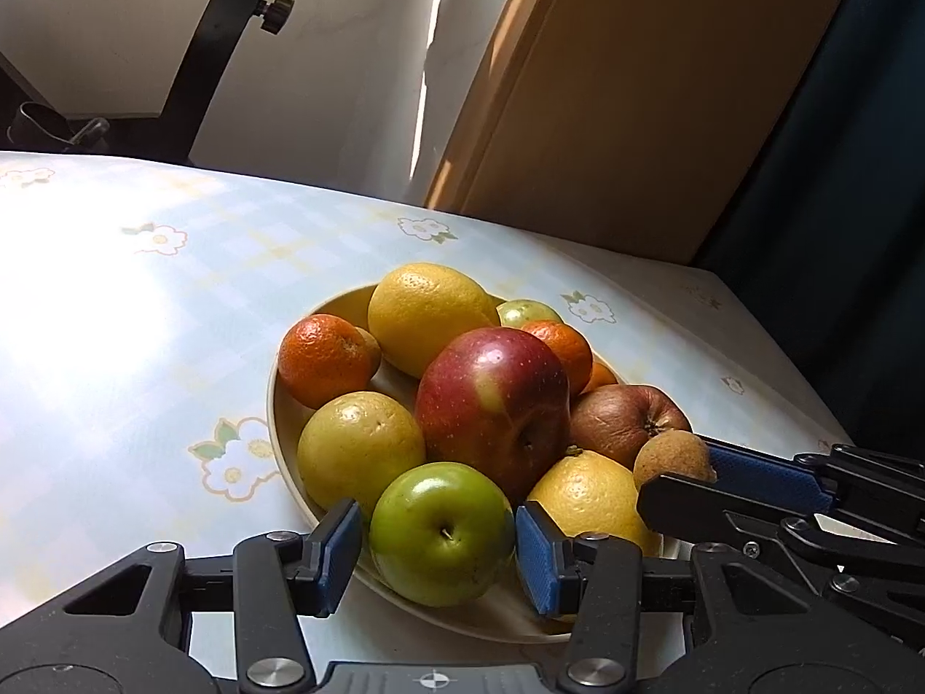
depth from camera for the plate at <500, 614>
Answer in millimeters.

183

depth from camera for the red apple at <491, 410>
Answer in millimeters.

186

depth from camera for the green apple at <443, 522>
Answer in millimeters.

139

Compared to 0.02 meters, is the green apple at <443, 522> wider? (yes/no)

Yes.

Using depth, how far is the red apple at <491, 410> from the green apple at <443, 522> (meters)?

0.057

